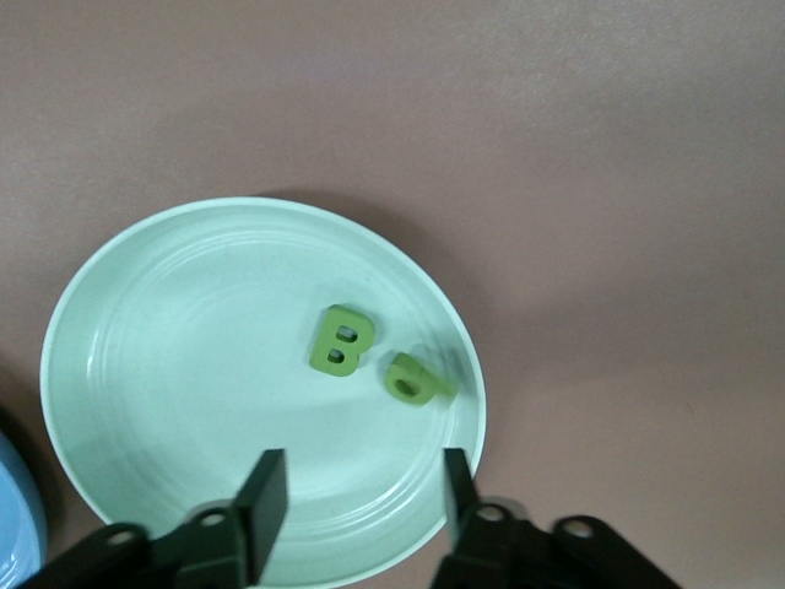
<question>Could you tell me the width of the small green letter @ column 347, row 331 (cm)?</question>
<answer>2 cm</answer>
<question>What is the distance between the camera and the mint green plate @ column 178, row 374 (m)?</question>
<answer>0.23 m</answer>
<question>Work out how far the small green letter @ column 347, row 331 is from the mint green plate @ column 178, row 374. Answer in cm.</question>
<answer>9 cm</answer>
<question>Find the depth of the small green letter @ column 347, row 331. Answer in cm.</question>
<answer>22 cm</answer>
